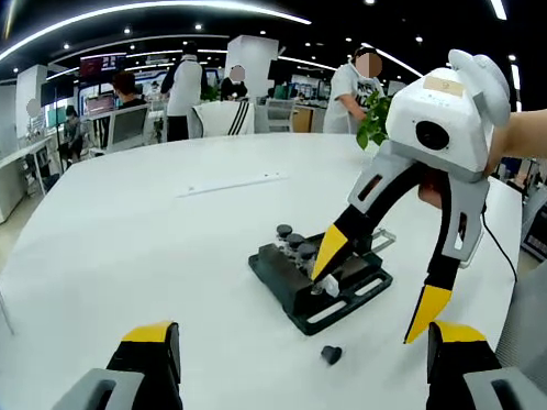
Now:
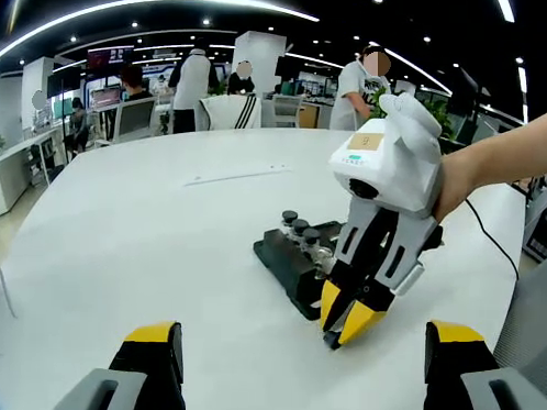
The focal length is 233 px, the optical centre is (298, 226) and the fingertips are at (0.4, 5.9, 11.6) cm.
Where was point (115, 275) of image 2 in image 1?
[111, 289]
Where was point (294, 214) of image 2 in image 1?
[289, 229]
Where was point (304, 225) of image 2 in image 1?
[299, 240]
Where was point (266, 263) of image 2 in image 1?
[262, 278]
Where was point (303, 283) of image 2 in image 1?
[300, 299]
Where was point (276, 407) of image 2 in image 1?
out of view
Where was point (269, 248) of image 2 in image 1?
[265, 263]
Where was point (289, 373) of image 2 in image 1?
[287, 387]
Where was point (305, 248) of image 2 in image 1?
[301, 264]
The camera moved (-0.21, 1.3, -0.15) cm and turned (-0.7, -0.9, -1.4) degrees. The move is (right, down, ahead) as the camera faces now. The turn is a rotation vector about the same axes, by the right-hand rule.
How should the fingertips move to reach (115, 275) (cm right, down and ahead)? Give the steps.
Same point in image 1: (111, 289)
Lens distortion: too large to triangulate
Depth ~ 22.7 cm
Right of the camera ~ -23.6 cm
Down from the camera ~ 6.3 cm
Offset = (right, down, depth) - fingertips = (-23.6, 6.3, 22.7) - (0.4, 5.9, 11.6) = (-24.0, 0.4, 11.1) cm
Is that point where the fingertips would close? no
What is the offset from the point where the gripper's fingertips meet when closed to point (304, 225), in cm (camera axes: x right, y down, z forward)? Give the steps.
Same point in image 1: (299, 240)
Lens distortion: small
With the camera's turn undone = (299, 240) rotated by (0.7, 0.9, 1.4) degrees = (302, 237)
Shift in y = 237 - 225 = 12 px
Pixels from centre = 237 - 226 = 11 px
Depth = (focal length * move down - pixels from centre * move ahead) / shift = (233 * 1.3 - 11 * (-0.15)) / 12 = (302.9 - (-1.65)) / 12 = 304.55 / 12 = 25.4 cm
Right of the camera = (x - centre x) * depth / focal length = (304 - 298) * 25.4 / 233 = 0.7 cm
Down from the camera = (y - centre y) * depth / focal length = (225 - 226) * 25.4 / 233 = -0.1 cm
Offset = (right, down, depth) - fingertips = (0.7, -0.1, 25.4) - (0.4, 5.9, 11.6) = (0.3, -6.0, 13.8) cm
Is that point where the fingertips would close? no
